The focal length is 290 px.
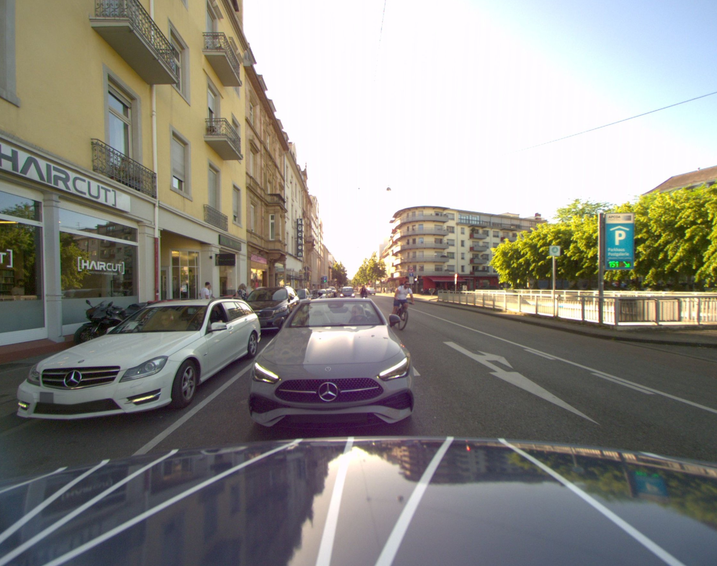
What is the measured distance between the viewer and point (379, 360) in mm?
3250

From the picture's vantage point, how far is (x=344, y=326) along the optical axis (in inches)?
240

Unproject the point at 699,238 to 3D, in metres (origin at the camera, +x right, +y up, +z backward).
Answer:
(19.07, 2.47, -17.04)

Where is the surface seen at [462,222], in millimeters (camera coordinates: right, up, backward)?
(22629, 13274, -65404)

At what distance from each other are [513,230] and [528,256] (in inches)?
1917

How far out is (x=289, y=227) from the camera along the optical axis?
108 feet

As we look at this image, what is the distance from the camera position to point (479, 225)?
222 ft

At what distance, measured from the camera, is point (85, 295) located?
1090 centimetres

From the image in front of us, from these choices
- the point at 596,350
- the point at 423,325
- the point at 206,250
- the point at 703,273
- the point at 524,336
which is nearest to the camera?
the point at 596,350

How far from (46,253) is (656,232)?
29427 mm

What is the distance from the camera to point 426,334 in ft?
32.8

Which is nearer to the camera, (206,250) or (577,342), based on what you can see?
(577,342)

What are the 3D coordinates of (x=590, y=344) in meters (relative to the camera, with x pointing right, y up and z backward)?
(6.71, -1.80, -8.66)

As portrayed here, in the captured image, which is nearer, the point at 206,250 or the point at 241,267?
the point at 206,250

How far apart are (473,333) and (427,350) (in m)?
3.61

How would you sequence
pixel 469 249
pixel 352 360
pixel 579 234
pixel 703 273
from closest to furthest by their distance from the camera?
1. pixel 352 360
2. pixel 703 273
3. pixel 579 234
4. pixel 469 249

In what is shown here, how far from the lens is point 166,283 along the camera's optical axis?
1313 centimetres

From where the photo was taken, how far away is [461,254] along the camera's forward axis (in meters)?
65.4

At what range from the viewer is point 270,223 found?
23856 millimetres

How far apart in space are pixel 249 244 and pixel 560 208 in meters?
45.8

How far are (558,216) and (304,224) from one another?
122 ft

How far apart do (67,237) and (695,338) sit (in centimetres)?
1727
